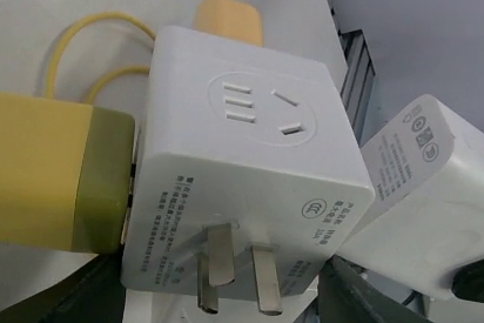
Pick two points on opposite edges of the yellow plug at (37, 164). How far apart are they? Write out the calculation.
True span ≈ 3.7 cm
Endpoints: (27, 245), (46, 99)
Span in pixels = √((46 − 27)² + (245 − 99)²) = 147 px
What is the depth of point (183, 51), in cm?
12.2
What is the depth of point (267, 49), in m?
0.135
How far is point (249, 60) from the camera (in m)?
0.128
